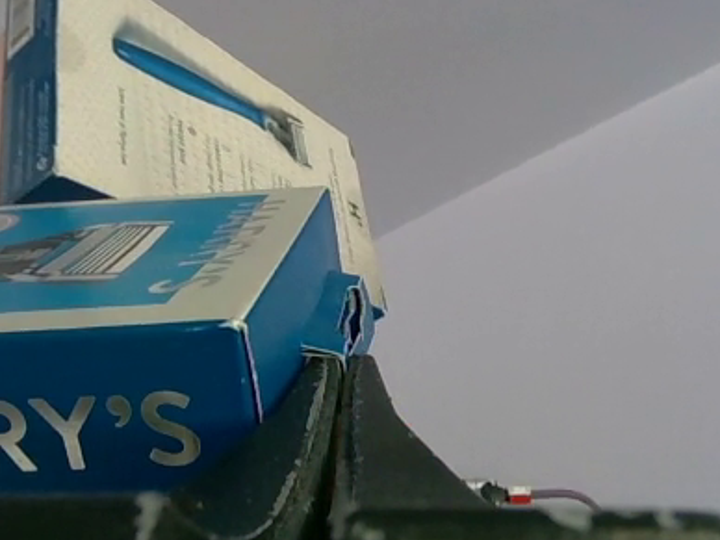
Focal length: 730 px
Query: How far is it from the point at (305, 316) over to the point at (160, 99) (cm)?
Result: Around 18.2 cm, point to point.
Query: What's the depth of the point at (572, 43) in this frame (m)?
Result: Roughly 0.774 m.
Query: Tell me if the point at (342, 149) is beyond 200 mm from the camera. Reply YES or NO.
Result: YES
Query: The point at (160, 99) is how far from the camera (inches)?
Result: Roughly 11.6 in from the viewpoint.
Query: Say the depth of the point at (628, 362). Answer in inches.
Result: It's about 31.7 in away.
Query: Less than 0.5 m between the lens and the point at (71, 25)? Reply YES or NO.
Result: YES
